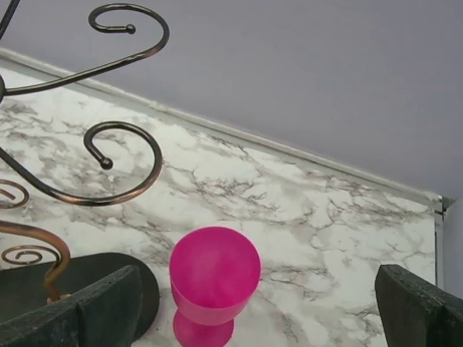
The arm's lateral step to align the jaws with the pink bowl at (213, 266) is 0.059 meters left.
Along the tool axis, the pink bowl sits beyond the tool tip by 0.156 meters.
